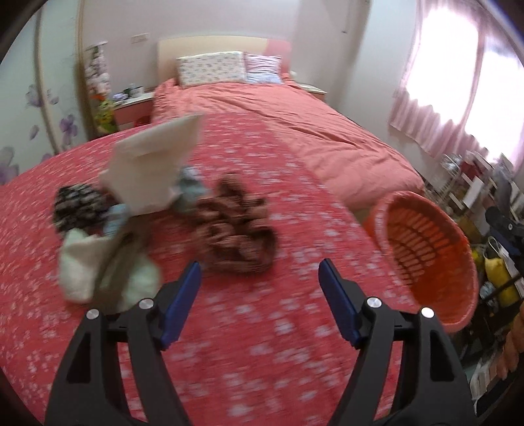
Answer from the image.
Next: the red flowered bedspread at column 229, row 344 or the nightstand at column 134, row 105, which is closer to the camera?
The red flowered bedspread

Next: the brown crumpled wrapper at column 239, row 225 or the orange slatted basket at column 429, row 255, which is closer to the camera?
The brown crumpled wrapper

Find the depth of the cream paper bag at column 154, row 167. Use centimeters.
About 16.5cm

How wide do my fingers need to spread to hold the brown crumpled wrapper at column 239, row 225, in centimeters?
About 7.2cm

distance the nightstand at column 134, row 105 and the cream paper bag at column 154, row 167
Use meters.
About 1.875m

